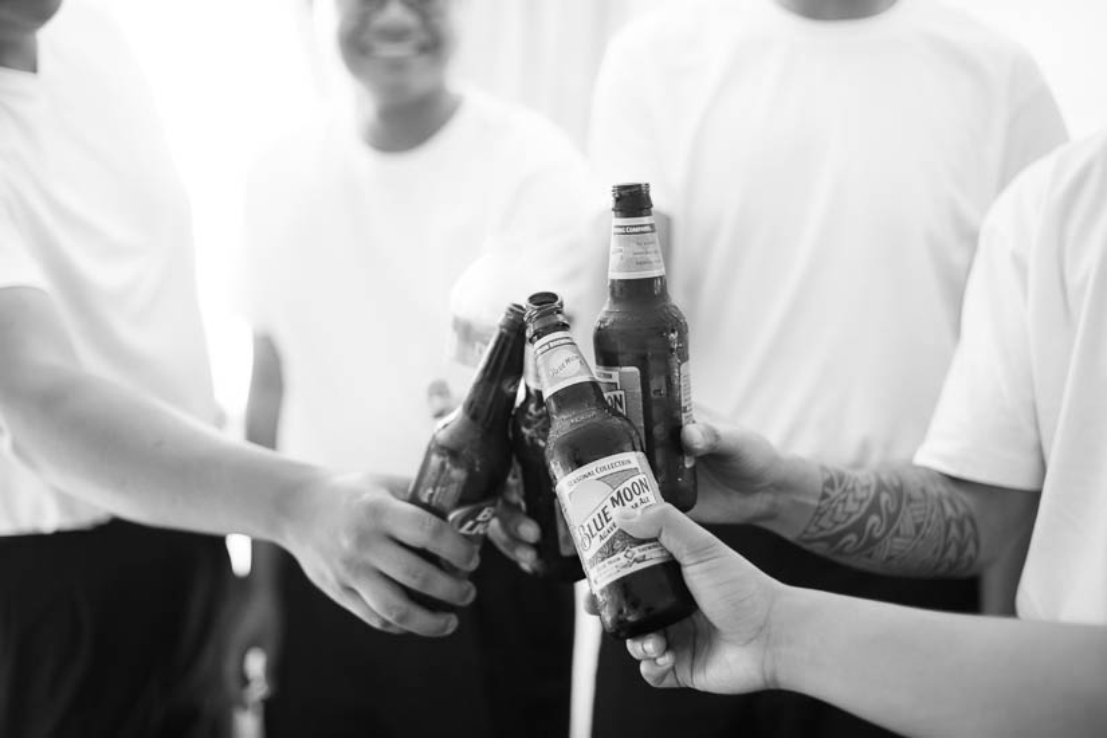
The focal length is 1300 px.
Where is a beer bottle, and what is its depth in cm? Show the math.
Position in the image: (601, 483)
Endpoints: (540, 293), (650, 631)
Size in the image = sqrt((650 - 540)^2 + (631 - 293)^2) = 355 px
Physical size: about 22.0 cm
Distance from the camera = focal length * physical size / size in the image = 1300 * 22.0 / 355 = 80.6 cm
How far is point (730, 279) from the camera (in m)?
1.173
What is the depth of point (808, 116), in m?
1.154
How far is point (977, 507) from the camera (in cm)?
101.2
